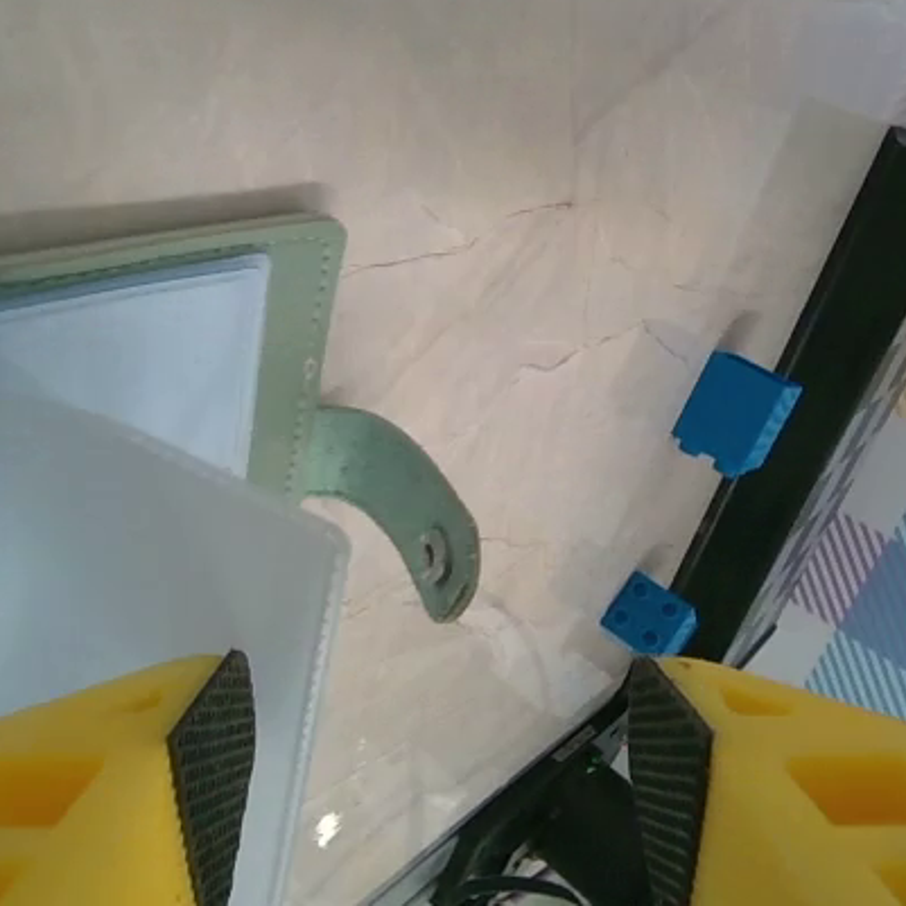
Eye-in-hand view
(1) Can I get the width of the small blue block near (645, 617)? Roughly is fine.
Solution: 0.04 m.
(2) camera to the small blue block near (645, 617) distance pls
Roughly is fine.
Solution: 0.42 m.
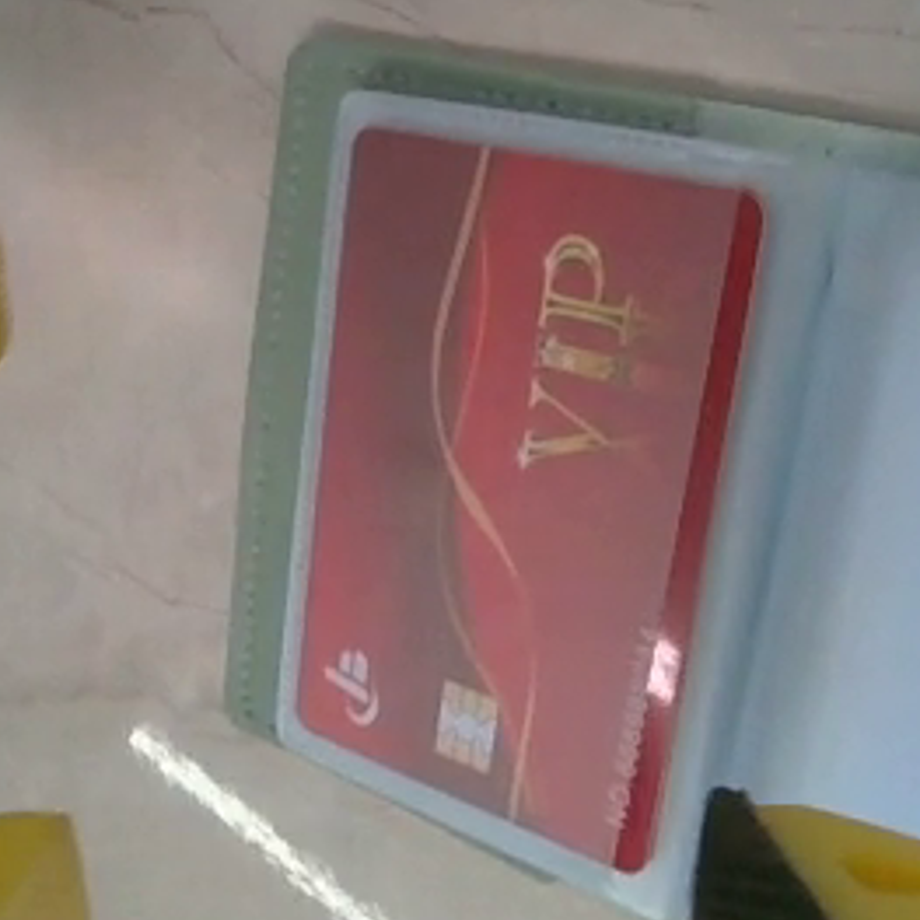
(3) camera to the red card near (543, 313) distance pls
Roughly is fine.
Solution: 0.17 m.
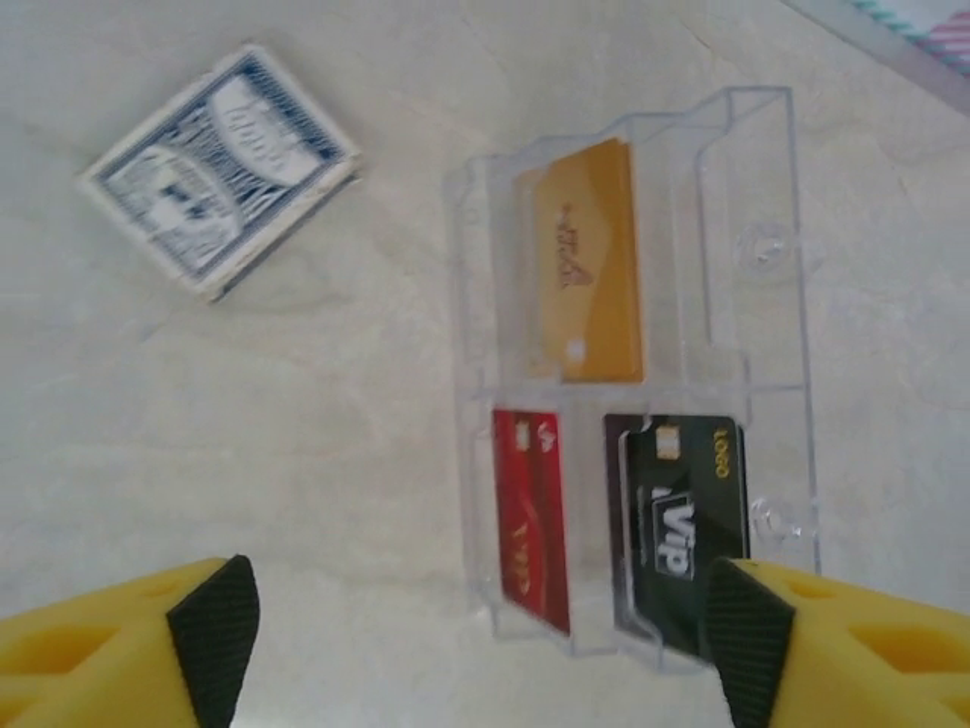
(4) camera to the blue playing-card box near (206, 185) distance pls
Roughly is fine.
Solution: 0.23 m.
